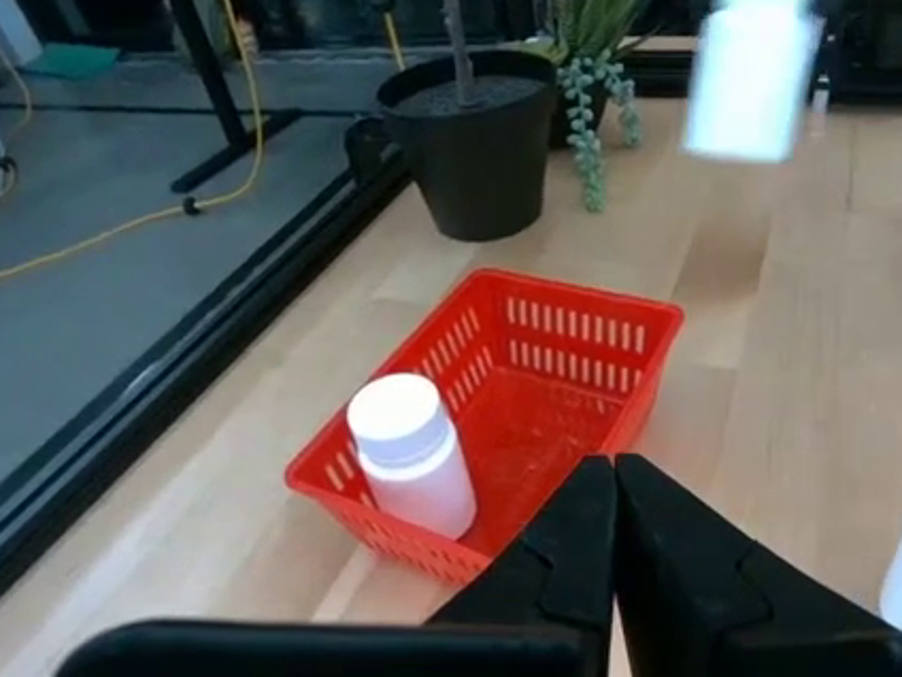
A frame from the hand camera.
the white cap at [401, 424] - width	3.4 centimeters
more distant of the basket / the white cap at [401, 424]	the basket
